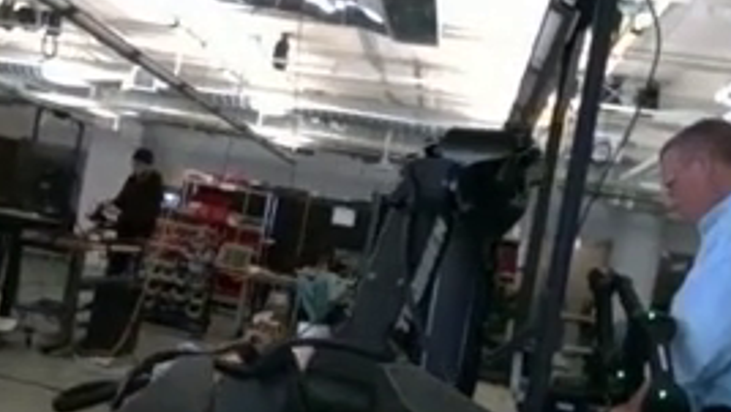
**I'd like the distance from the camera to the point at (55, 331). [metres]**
5.26 m.

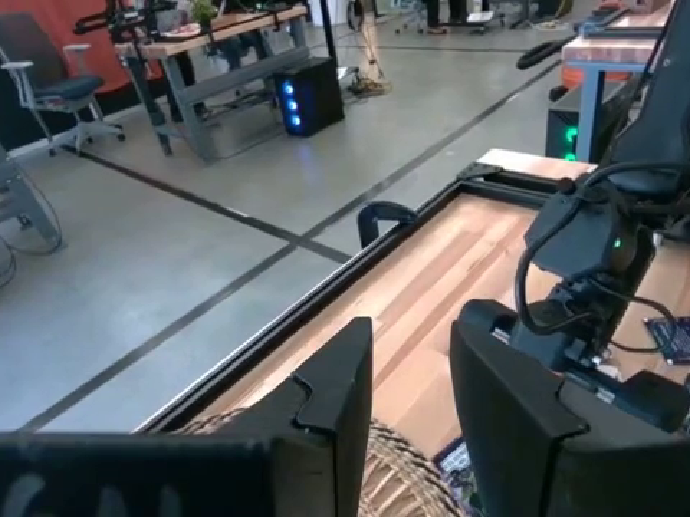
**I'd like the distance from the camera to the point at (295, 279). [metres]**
2.13 m.

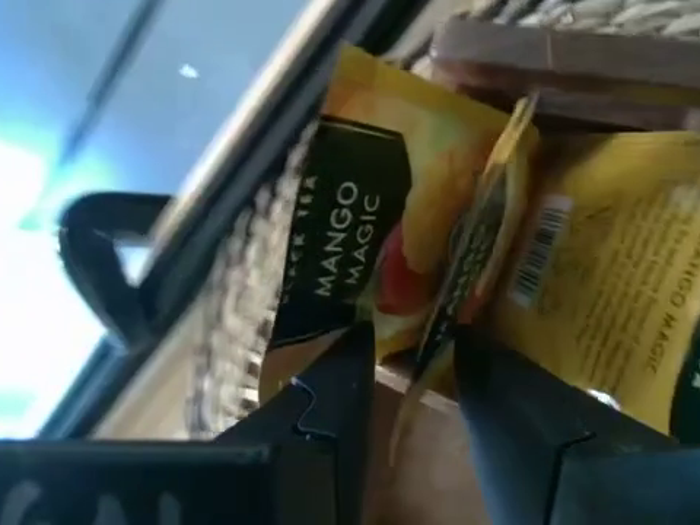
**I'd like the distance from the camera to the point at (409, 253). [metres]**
0.10 m.

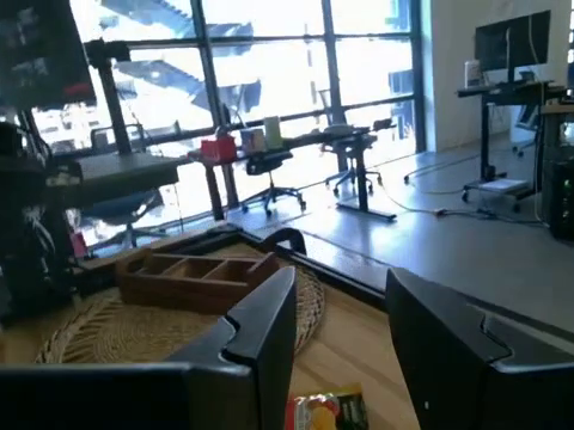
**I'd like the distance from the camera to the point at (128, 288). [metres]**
0.59 m.

